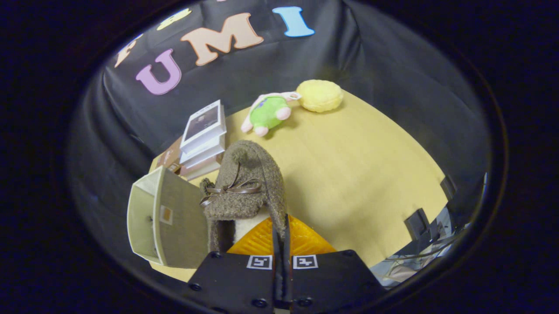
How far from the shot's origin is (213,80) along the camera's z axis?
0.57 meters

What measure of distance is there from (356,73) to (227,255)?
1.10 meters

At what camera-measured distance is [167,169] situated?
0.802ft

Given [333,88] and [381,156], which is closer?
[381,156]

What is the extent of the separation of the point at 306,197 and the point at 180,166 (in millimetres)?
439

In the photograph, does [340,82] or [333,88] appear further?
[340,82]

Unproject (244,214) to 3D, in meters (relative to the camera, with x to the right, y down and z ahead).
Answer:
(-0.036, 0.055, 0.120)

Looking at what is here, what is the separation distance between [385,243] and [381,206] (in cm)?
10.2

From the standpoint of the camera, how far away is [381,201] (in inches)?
9.93

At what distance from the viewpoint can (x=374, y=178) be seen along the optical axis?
0.29 metres

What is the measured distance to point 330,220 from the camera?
0.27 m

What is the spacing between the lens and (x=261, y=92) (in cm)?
71.7

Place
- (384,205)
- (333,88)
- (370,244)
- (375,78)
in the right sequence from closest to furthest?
(370,244) < (384,205) < (333,88) < (375,78)

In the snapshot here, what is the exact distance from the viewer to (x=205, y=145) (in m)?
0.39

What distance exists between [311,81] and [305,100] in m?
0.11

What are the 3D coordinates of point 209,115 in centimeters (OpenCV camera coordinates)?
(-27.4, -19.9, 45.4)

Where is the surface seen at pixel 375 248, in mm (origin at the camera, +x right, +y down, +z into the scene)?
(194, 209, 199)

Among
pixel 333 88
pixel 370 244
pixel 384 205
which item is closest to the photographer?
pixel 370 244

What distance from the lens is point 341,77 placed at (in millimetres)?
704

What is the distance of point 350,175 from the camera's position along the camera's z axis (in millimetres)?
311

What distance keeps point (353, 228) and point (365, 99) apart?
100.2cm

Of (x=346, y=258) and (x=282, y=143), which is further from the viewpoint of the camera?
(x=282, y=143)

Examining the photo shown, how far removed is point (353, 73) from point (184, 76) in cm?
102.5
